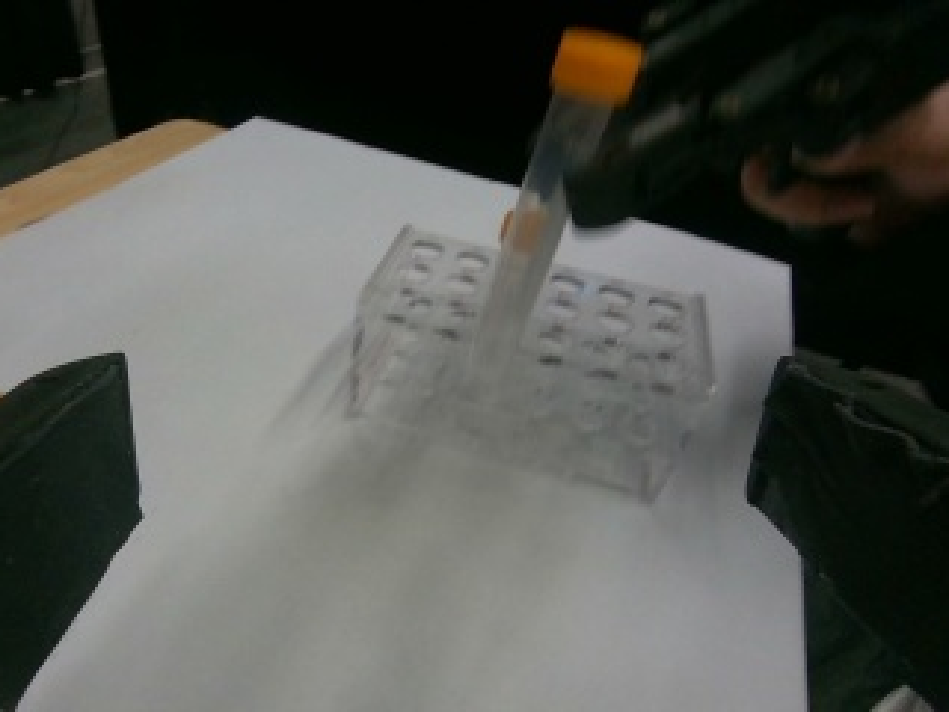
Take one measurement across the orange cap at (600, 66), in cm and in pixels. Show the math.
Real size ≈ 2.0 cm
Endpoints: (559, 55), (636, 76)
Size in the image = √((636 - 559)² + (76 - 55)²) = 80 px
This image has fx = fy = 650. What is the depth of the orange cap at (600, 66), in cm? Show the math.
Distance = focal length · real size / size in the image = 650 · 2.0 / 80 = 16.2 cm
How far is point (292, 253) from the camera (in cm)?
45.0
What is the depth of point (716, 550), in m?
0.286
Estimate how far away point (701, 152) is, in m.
0.180
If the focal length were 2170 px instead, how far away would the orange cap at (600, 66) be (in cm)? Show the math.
Distance = focal length · real size / size in the image = 2170 · 2.0 / 80 = 54.2 cm
